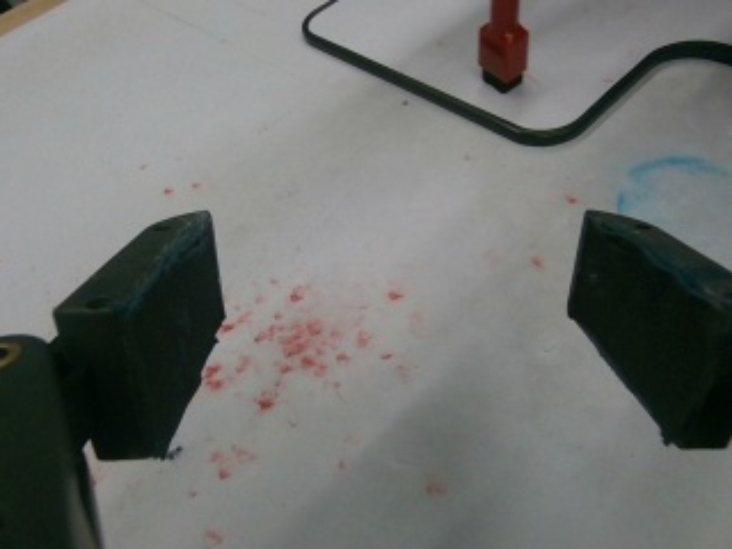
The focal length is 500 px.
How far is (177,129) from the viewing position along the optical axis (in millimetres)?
228

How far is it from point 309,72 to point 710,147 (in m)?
0.169

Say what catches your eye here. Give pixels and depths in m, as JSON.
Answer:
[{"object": "marker", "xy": [502, 42], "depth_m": 0.183}]

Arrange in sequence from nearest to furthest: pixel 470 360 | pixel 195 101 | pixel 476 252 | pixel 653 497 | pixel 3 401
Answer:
1. pixel 3 401
2. pixel 653 497
3. pixel 470 360
4. pixel 476 252
5. pixel 195 101

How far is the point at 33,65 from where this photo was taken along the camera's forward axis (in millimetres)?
290

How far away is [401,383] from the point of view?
0.139m

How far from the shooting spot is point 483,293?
0.151 metres

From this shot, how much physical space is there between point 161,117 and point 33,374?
0.646ft

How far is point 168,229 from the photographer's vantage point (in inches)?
3.84

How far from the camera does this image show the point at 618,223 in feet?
0.261

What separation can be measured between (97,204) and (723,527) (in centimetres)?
23.1

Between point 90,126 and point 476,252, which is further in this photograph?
point 90,126

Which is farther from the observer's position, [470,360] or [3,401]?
[470,360]

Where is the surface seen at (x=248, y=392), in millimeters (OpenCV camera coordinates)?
(-34, 35, 145)

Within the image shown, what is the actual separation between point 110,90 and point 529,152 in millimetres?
215

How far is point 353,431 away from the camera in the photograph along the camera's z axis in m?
0.133

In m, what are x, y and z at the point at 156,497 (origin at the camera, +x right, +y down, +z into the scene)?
(-0.056, 0.060, 0.132)

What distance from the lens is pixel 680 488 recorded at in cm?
11.3
